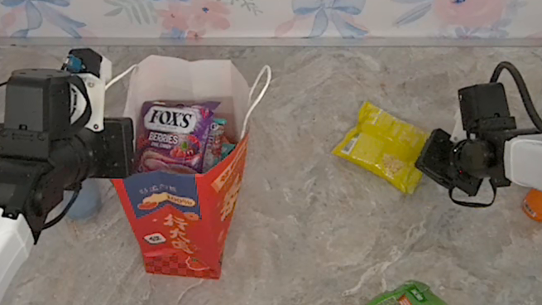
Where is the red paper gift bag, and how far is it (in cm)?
(179, 222), 81.0 cm
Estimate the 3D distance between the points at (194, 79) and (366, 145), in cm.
34.6
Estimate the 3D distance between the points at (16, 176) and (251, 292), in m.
0.480
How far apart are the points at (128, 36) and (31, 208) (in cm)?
76.3
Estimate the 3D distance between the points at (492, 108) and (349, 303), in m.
0.345
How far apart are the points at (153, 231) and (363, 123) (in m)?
0.431
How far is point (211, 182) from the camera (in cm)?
74.6
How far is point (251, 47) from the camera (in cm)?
122.8
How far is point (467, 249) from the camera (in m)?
0.955
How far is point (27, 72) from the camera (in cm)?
60.8
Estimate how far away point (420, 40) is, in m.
1.269
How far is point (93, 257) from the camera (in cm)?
94.5
